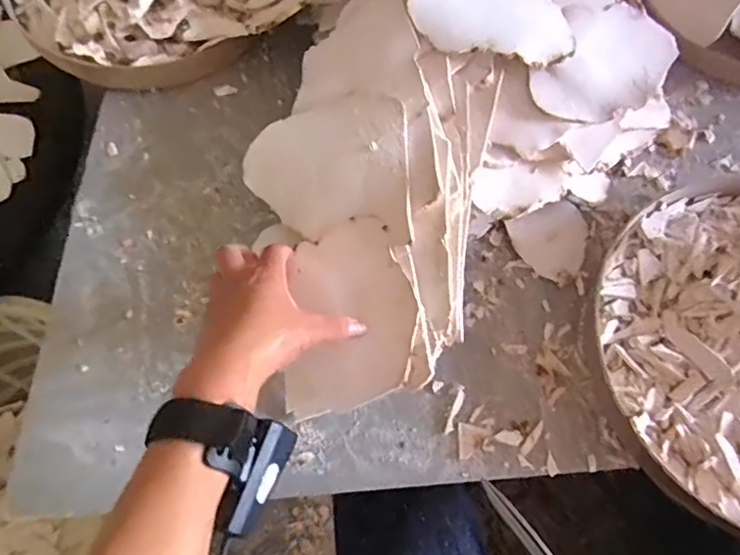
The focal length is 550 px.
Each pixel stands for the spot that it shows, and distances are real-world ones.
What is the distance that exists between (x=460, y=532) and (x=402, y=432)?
0.111 m

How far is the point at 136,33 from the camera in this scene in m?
0.624

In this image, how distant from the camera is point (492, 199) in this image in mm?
479

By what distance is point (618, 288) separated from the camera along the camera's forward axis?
1.520 feet

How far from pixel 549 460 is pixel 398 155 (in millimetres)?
279

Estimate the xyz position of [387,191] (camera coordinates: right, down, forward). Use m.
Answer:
(0.017, -0.073, 0.456)

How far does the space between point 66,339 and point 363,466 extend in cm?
29.6

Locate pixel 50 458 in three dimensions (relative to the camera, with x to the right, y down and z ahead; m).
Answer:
(-0.255, 0.145, 0.481)

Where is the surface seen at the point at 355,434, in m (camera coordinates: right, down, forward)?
(-0.009, 0.130, 0.470)

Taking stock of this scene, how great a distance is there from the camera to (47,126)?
0.969 m

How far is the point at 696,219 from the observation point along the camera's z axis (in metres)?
0.479

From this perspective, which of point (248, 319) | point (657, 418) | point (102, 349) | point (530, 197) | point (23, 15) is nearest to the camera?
point (248, 319)

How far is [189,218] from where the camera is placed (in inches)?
22.57

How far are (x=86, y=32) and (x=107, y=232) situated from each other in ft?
0.750

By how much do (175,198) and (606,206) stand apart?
437 millimetres

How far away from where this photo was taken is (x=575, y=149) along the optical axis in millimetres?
470

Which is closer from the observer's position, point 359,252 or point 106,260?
point 359,252

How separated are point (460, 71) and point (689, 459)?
14.73 inches

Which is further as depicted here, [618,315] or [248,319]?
[618,315]

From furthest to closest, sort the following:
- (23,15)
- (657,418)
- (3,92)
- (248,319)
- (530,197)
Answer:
1. (3,92)
2. (23,15)
3. (530,197)
4. (657,418)
5. (248,319)

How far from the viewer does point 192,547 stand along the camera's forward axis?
304 mm

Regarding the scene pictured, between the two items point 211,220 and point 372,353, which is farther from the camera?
point 211,220

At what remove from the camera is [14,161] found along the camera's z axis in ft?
3.112
